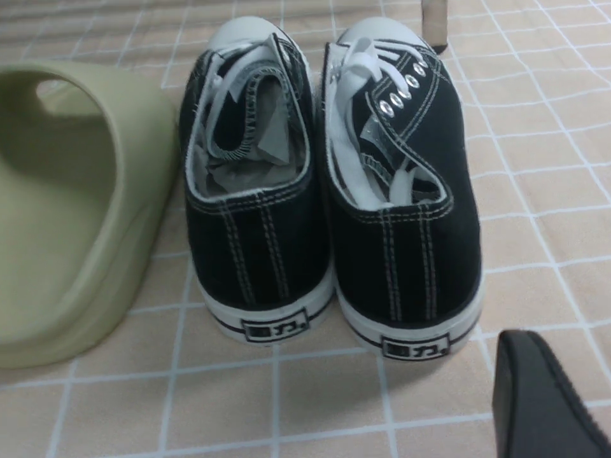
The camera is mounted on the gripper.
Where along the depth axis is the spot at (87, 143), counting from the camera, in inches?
approximately 15.7 in
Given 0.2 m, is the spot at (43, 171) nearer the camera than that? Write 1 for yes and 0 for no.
0
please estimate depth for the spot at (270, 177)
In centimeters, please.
approximately 30.8 cm
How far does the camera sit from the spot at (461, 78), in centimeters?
approximately 43.4 cm
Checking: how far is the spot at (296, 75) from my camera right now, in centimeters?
approximately 29.2 cm
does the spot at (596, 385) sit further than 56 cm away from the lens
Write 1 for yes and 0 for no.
0
